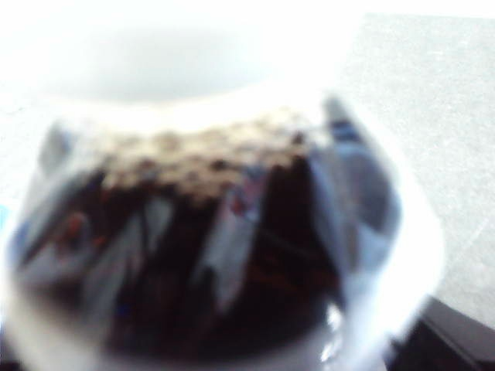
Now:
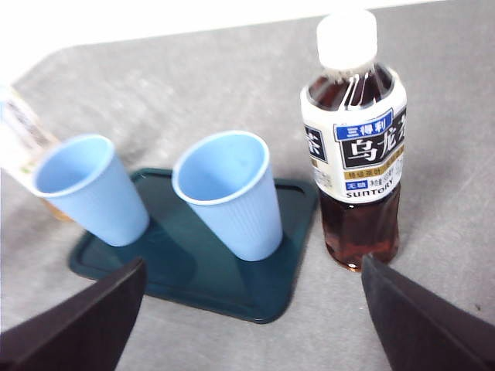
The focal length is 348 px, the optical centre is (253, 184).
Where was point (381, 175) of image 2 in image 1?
out of view
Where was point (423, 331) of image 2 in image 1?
on the gripper
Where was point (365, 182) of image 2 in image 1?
out of view
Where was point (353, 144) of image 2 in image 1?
out of view
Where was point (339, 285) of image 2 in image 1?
out of view
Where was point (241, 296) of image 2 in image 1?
out of view
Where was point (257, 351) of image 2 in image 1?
out of view
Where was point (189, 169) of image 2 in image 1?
out of view
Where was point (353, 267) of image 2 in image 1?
out of view
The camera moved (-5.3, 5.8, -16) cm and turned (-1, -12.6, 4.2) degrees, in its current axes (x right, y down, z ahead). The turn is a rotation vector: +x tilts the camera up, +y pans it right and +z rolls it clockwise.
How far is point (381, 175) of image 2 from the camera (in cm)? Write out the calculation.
Same point in image 1: out of view, so can't triangulate
Depth by eye ≈ 21.8 cm
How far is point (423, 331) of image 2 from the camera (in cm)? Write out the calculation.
Same point in image 1: it moves with the camera, so can't triangulate
Depth by eye ≈ 8.5 cm
